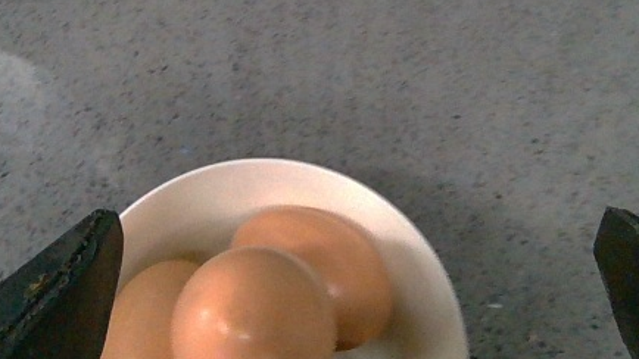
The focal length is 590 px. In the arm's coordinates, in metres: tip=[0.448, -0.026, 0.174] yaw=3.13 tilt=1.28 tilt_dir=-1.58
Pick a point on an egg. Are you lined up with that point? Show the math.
Egg: at (253, 315)
Going straight down, the gripper lands at: (330, 349)
Gap right in the image ≈ -0.018 m
Gap up in the image ≈ 0.003 m
Image right, in the arm's axes = (cos(yaw), sin(yaw)) = (cos(3.13), sin(3.13)) = (-1.000, 0.012)
Image up, in the arm's axes = (-sin(yaw), cos(yaw)) = (-0.012, -1.000)
Move = gap right × image right + gap up × image up = -0.018 × (-1.000, 0.012) + 0.003 × (-0.012, -1.000) = (0.018, -0.003) m
New position = tip + move = (0.448, -0.026) + (0.018, -0.003) = (0.466, -0.029) m
Distance to move = √(0.018² + (-0.003)²) = 0.018 m
Lined up (within 0.02 m)? 0.018 < 0.02, so yes
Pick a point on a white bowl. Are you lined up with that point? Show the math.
White bowl: at (190, 217)
Going straight down, the gripper lands at: (330, 349)
Gap right in the image ≈ -0.045 m
Gap up in the image ≈ 0.053 m
Image right, in the arm's axes = (cos(yaw), sin(yaw)) = (cos(3.13), sin(3.13)) = (-1.000, 0.012)
Image up, in the arm's axes = (-sin(yaw), cos(yaw)) = (-0.012, -1.000)
Move = gap right × image right + gap up × image up = -0.045 × (-1.000, 0.012) + 0.053 × (-0.012, -1.000) = (0.044, -0.054) m
New position = tip + move = (0.448, -0.026) + (0.044, -0.054) = (0.492, -0.080) m
Distance to move = √(0.044² + (-0.054)²) = 0.070 m
Lined up (within 0.02 m)? 0.070 ≥ 0.02, so no
